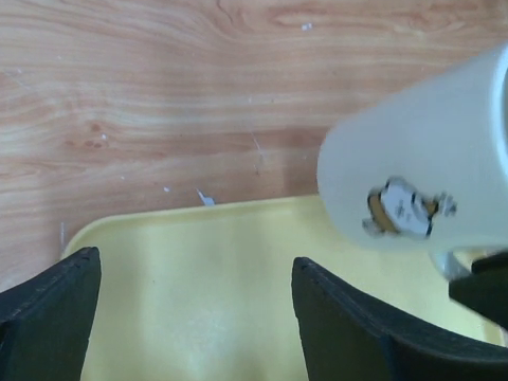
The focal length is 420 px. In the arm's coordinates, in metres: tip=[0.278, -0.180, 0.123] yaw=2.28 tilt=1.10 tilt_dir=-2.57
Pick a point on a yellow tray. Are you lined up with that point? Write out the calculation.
Yellow tray: at (196, 320)
Where the gripper would land if lowered straight down: (148, 276)
Gap right in the image ~ 0.032 m
Gap up in the image ~ -0.025 m
Image right, in the arm's axes = (cos(yaw), sin(yaw)) = (cos(2.28), sin(2.28)) = (-0.651, 0.759)
Image up, in the arm's axes = (-sin(yaw), cos(yaw)) = (-0.759, -0.651)
Move = gap right * image right + gap up * image up = 0.032 * (-0.651, 0.759) + (-0.025) * (-0.759, -0.651) = (-0.002, 0.041) m
Target = tip + move = (0.278, -0.180) + (-0.002, 0.041) = (0.276, -0.139) m
Length of the move = sqrt((-0.002)**2 + 0.041**2) = 0.041 m
Lined up (within 0.02 m)? 0.041 >= 0.02, so no
